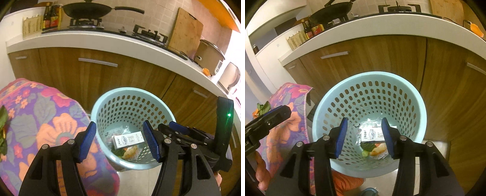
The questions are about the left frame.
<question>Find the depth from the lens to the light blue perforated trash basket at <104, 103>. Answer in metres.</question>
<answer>0.293m.</answer>
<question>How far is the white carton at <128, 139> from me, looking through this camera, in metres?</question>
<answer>0.373m.</answer>
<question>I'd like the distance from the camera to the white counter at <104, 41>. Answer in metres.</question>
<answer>0.248m.</answer>
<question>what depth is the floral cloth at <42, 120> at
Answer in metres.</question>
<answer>0.129m.</answer>
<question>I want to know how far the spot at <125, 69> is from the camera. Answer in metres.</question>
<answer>0.329m.</answer>
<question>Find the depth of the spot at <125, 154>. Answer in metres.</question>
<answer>0.348m.</answer>
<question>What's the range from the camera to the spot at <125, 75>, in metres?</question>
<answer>0.346m.</answer>
